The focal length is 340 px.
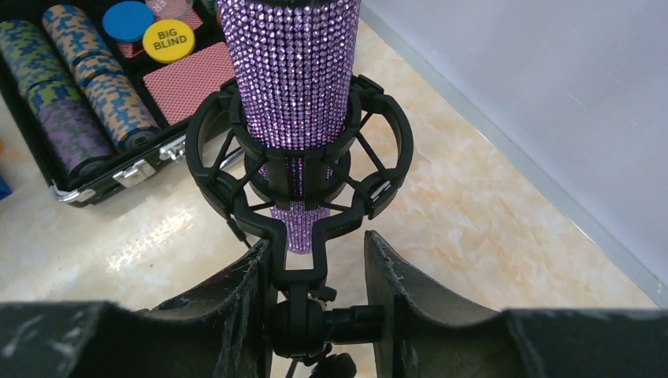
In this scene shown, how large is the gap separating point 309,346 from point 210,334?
0.054 metres

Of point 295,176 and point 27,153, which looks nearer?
point 295,176

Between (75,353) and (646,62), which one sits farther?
(646,62)

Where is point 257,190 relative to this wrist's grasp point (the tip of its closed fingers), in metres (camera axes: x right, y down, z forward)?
(-0.031, -0.021, 0.005)

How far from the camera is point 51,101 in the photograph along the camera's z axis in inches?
11.37

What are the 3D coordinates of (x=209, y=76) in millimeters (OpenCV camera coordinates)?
(-123, -113, 335)

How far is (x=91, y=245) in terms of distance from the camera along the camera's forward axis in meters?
0.297

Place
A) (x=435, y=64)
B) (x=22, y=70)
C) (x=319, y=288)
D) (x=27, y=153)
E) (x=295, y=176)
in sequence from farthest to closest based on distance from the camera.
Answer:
(x=435, y=64), (x=27, y=153), (x=22, y=70), (x=295, y=176), (x=319, y=288)

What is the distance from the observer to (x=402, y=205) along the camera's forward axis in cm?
32.9

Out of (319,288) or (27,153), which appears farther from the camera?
(27,153)

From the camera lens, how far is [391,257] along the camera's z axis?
10.9 centimetres

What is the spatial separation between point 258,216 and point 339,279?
0.184 metres

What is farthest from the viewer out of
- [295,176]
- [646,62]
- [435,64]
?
[435,64]

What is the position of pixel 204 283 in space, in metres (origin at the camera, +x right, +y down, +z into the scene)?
(-0.035, 0.025, 0.091)

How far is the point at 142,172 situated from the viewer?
11.64 inches

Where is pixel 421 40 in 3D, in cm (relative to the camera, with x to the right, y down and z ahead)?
(10.3, -17.9, 40.1)

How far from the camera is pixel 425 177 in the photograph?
0.340m

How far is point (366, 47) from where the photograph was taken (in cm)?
39.0

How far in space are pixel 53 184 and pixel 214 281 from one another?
0.272 m

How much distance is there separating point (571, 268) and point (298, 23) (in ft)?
1.137

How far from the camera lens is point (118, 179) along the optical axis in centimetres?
28.6

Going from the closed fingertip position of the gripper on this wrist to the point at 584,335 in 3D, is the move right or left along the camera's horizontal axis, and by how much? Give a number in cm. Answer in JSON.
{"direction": "right", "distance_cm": 2.8}

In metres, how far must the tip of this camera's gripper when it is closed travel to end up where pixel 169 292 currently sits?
0.205

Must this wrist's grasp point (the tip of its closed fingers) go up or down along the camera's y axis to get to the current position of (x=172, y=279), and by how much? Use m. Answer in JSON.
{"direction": "down", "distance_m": 0.056}

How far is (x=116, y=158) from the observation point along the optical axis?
0.282 metres

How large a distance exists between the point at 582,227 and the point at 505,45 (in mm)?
198

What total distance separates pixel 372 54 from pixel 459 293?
0.885 ft
